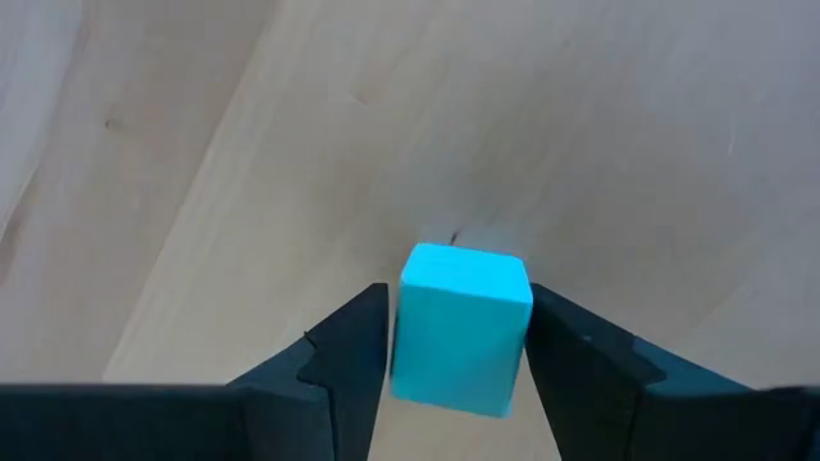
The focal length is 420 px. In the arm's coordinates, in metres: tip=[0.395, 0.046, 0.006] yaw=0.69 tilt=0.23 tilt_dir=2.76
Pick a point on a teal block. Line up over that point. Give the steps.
Teal block: at (458, 325)
Spot straight below the gripper: (452, 307)
Error right in the image ≈ 0.001 m
Error up in the image ≈ 0.002 m
Image right, in the arm's axes = (cos(yaw), sin(yaw)) = (cos(0.69), sin(0.69)) = (0.771, 0.637)
Image up, in the arm's axes = (-sin(yaw), cos(yaw)) = (-0.637, 0.771)
Move = error right × image right + error up × image up = 0.001 × (0.771, 0.637) + 0.002 × (-0.637, 0.771) = (-0.001, 0.002) m
Target = tip + move = (0.395, 0.046) + (-0.001, 0.002) = (0.394, 0.048) m
Length of the move = √((-0.001)² + 0.002²) = 0.002 m
Lined up before the move (within 0.02 m)? 0.002 < 0.02, so yes
